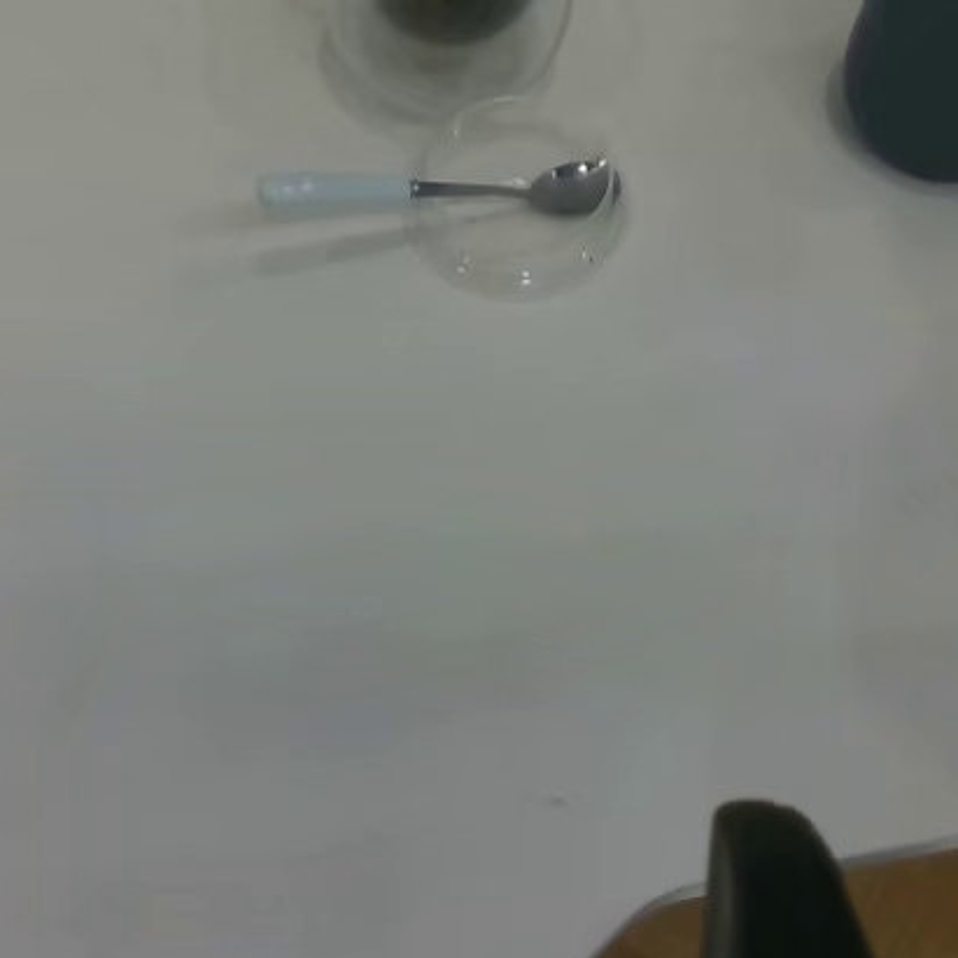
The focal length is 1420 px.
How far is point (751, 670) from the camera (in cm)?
51.0
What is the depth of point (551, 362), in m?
0.56
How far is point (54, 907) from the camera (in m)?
0.47
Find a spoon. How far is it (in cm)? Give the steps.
Pixel: (569, 192)
Edges: (262, 203), (618, 187)
Size in pixels = sqrt((618 - 262)**2 + (203 - 187)**2) = 356 px
Physical size ~ 14.6 cm
Distance = focal length * physical size / size in pixels = 1420 * 14.6 / 356 = 58.2 cm
